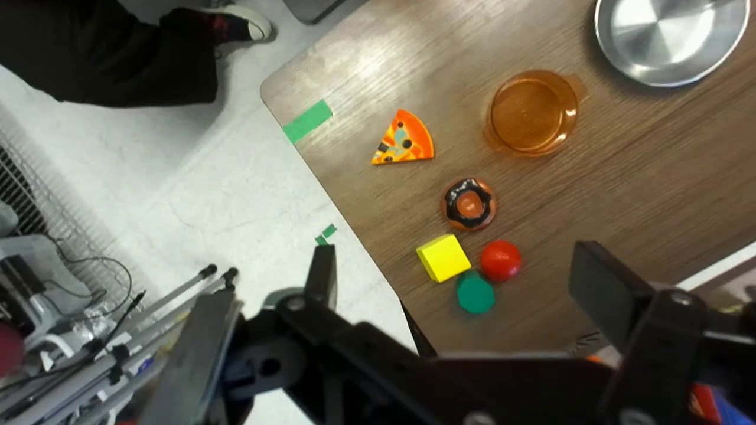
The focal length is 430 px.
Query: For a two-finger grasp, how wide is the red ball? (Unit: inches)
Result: Just about 1.7 inches.
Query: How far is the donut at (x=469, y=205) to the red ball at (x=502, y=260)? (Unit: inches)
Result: It comes to 2.6 inches.
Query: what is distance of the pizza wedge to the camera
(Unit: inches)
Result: Depth: 18.7 inches.
